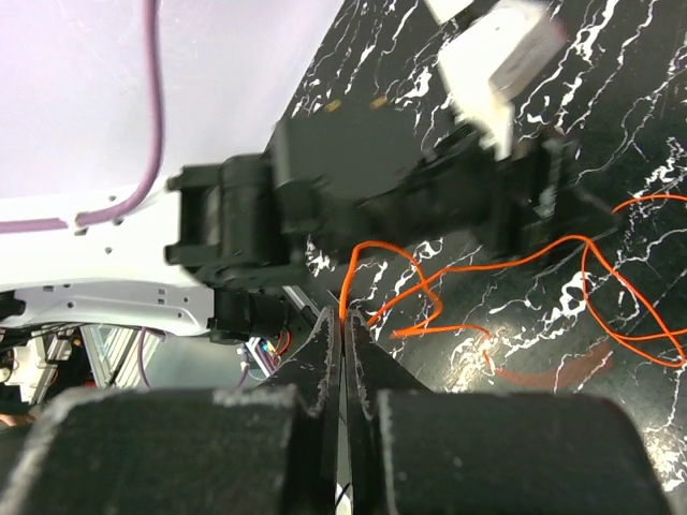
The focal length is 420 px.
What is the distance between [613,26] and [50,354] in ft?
4.837

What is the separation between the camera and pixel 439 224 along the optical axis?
27.1cm

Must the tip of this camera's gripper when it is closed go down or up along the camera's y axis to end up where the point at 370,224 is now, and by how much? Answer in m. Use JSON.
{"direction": "up", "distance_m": 0.039}

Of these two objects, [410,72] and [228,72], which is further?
[228,72]

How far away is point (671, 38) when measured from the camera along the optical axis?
364 mm

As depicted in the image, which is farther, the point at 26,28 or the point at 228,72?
the point at 228,72

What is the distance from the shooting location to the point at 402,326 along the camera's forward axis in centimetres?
49.2

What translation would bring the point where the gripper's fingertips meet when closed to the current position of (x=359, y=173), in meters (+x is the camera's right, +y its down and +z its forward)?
(0.007, -0.059, 0.037)

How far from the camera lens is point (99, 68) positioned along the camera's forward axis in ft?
1.911

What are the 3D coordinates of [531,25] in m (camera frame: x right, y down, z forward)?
(0.092, -0.118, 0.207)

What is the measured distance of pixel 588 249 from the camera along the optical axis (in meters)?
0.379

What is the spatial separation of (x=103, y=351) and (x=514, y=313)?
100.2 centimetres

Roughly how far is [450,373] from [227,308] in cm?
26.8

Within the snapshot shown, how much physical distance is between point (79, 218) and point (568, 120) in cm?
42.4

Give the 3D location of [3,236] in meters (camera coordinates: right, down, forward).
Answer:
(-0.205, -0.015, 0.248)

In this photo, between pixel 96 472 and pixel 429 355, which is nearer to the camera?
pixel 96 472

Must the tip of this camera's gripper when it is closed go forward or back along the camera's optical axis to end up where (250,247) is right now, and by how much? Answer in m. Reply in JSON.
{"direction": "forward", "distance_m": 0.093}

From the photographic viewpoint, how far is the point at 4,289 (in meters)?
0.264

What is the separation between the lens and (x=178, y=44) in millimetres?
620

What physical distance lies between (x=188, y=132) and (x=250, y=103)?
0.389 ft

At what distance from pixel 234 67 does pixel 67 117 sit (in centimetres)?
25.9

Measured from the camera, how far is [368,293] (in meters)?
0.532

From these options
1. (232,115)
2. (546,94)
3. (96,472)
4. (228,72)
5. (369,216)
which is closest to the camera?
(96,472)

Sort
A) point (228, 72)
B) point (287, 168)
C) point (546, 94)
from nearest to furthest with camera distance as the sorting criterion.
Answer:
point (287, 168) < point (546, 94) < point (228, 72)

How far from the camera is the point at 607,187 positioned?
378 mm

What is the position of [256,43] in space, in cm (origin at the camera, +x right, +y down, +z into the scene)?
(-14.9, -35.6, 67.9)

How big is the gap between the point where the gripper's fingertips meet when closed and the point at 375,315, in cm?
37.0
